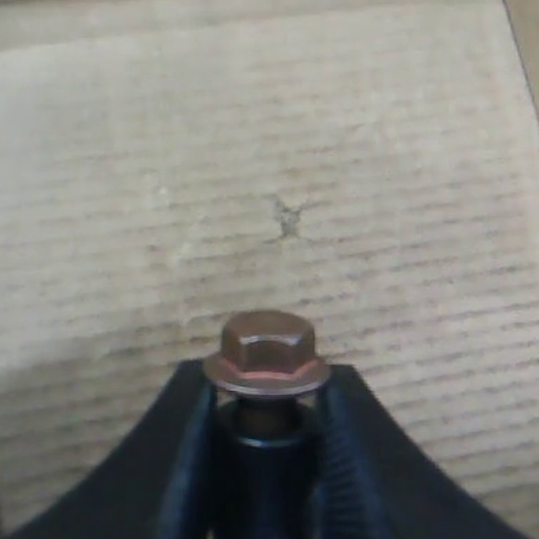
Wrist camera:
Tell me how wide the rusty hex-head bolt located at 266,358 is. In millimeters, please. No need to be exact. Leave out the unit. 17
Could you tell me how far apart the box located at 100,140 and the rusty hex-head bolt located at 266,358 really are, in millimeters? No need to be exact. Leave out the unit. 70
